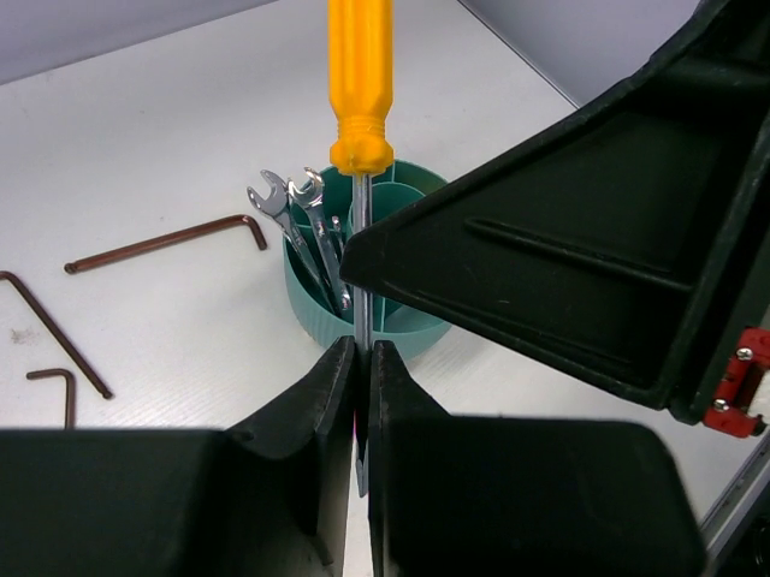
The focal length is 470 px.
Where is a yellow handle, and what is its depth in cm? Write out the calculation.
Position in the image: (359, 23)
Opposite edges: (330, 87), (391, 87)
Apparent size = 391 - 330 = 61 px
Physical size: about 1.7 cm
Distance from the camera = focal length * physical size / apparent size = 470 * 1.7 / 61 = 13.1 cm
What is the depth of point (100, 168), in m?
0.428
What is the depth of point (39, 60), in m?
0.474
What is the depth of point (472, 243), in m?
0.107
